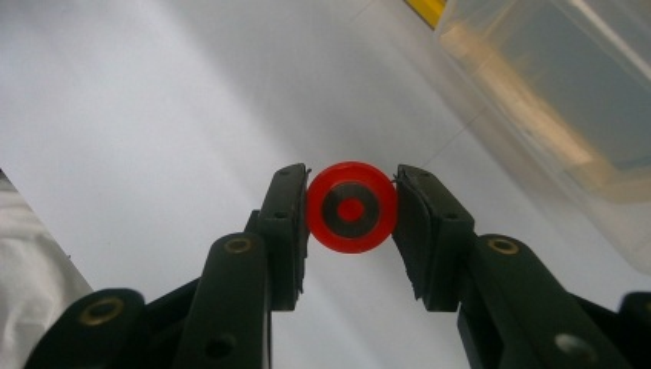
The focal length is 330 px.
**Question:** Please tell me the depth of point (278, 320) as seen from the camera.
**Answer:** 0.230 m.

**Question:** Can you estimate how far point (573, 200) is from point (165, 89)?
**Answer:** 0.310 m.

**Question:** Give me the range from the camera to point (165, 89).
**Answer:** 0.255 m.

**Question:** Need depth of point (76, 45) from the camera.
**Answer:** 0.262 m.

**Question:** Find the distance between point (54, 203) and the camera.
**Answer:** 0.246 m.

**Question:** Tell me how far into the scene point (37, 62) sits, measured from the camera.
**Answer:** 0.260 m.

**Question:** How much distance lies between point (54, 203) and point (146, 289), point to point?
**Answer:** 0.096 m.

**Question:** What's the spatial distance between point (76, 45) and point (37, 62)?
**Answer:** 0.032 m.

